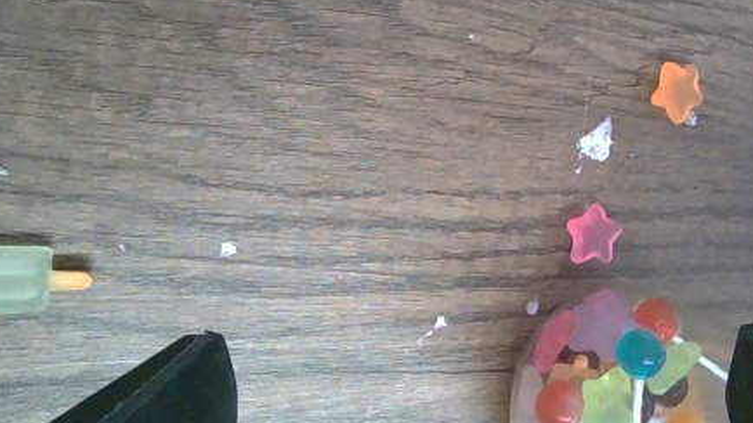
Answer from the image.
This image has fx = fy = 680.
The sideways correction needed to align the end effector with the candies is 4.0 centimeters to the right.
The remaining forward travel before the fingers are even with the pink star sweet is 12.0 centimeters.
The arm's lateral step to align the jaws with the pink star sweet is 3.7 centimeters to the right.
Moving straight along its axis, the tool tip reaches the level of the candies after 7.8 centimeters.
